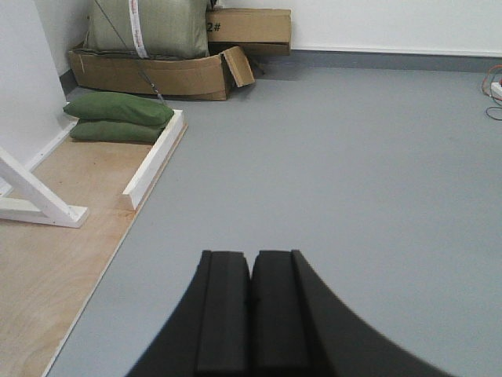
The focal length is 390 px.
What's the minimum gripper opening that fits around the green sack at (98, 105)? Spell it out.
Thirteen centimetres.

